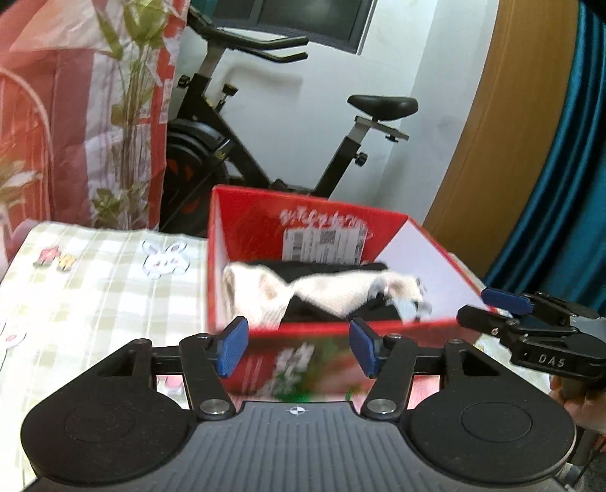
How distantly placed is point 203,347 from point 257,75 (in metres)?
1.26

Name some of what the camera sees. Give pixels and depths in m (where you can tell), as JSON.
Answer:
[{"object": "black exercise bike", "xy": [235, 151], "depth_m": 0.968}, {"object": "green checked tablecloth", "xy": [95, 273], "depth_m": 0.325}, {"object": "blue curtain", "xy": [561, 189]}, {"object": "cream knitted sock", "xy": [333, 293], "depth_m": 0.297}, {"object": "red cardboard box", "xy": [303, 204], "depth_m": 0.382}]

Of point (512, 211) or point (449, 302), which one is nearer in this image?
point (449, 302)

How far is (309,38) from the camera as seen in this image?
3.274 feet

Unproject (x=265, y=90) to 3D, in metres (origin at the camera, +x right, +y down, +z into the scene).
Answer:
(-0.141, -0.724, 1.077)

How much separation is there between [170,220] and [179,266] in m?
0.79

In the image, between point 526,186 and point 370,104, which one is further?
point 370,104

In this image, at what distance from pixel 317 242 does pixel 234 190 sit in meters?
0.15

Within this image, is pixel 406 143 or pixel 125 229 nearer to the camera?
pixel 125 229

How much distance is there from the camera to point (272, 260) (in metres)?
0.41

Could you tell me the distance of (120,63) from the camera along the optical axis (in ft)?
1.43

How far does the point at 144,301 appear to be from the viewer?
12.61 inches

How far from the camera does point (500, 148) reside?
597 mm

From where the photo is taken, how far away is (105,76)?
40.7cm

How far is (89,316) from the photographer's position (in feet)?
0.88

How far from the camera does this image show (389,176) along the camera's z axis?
1220 millimetres

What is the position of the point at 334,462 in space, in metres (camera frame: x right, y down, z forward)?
(0.007, 0.039, 0.043)

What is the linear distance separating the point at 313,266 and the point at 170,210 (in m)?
0.87
